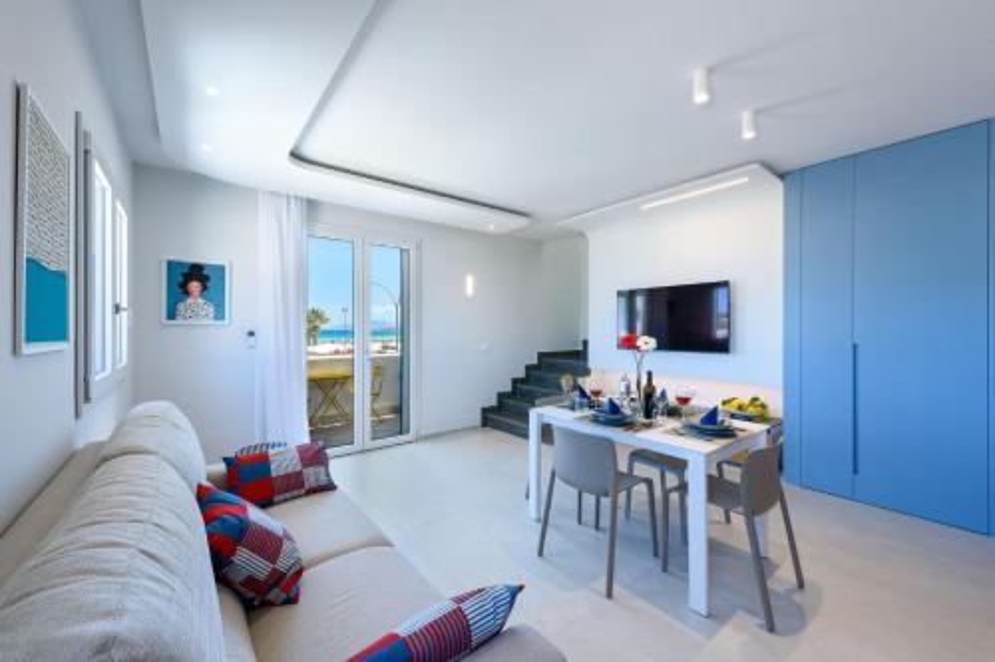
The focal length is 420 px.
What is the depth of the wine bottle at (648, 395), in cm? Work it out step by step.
Edge pixels: (649, 369), (649, 419)
True span ≈ 30.3 cm
Apparent span = 419 − 369 = 50 px
Depth = focal length × true span ÷ apparent span = 420 × 30.3 ÷ 50 = 254.5 cm
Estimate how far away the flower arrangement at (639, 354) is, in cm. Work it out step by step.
Edge pixels: (622, 335), (640, 392)
True span ≈ 38.7 cm
Apparent span = √((640 − 622)² + (392 − 335)²) = 60 px
Depth = focal length × true span ÷ apparent span = 420 × 38.7 ÷ 60 = 270.9 cm
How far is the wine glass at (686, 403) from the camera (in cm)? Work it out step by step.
Edge pixels: (685, 385), (685, 417)
True span ≈ 20.4 cm
Apparent span = 417 − 385 = 32 px
Depth = focal length × true span ÷ apparent span = 420 × 20.4 ÷ 32 = 267.8 cm
